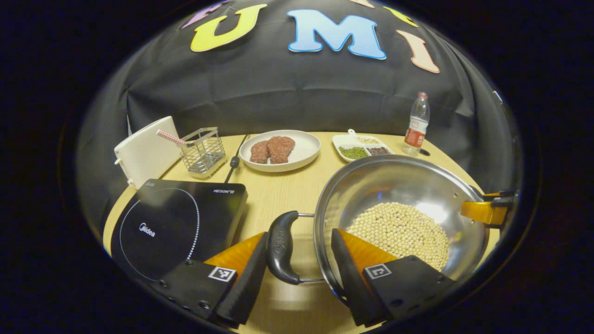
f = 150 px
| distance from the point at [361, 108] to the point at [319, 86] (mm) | 180 |
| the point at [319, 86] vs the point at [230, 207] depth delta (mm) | 262 |
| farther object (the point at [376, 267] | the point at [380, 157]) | point at [380, 157] |
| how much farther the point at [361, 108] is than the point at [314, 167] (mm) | 128 |
